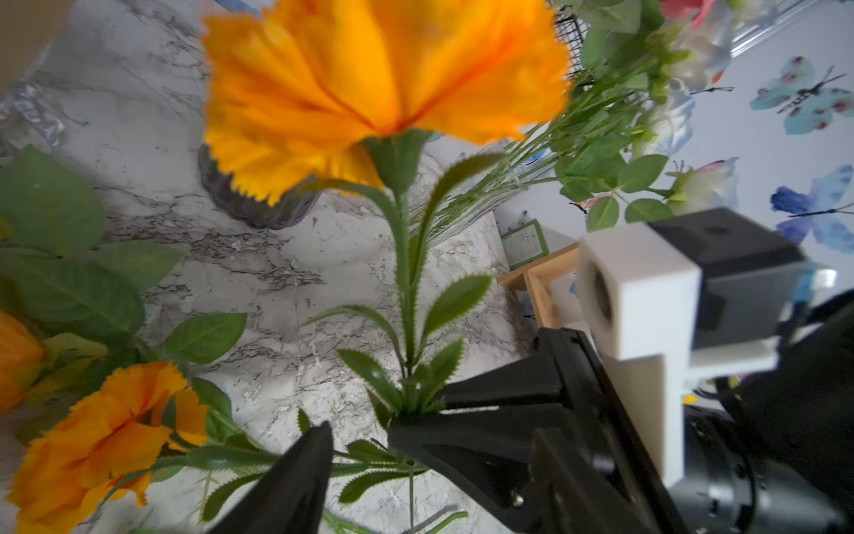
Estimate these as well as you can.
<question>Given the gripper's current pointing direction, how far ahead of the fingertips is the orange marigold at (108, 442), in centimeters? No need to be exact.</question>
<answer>Approximately 2 cm.</answer>
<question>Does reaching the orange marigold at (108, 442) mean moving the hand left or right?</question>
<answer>Left.</answer>
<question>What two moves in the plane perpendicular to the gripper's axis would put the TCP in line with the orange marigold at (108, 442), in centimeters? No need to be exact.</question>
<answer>14 cm to the left, then 3 cm down.</answer>
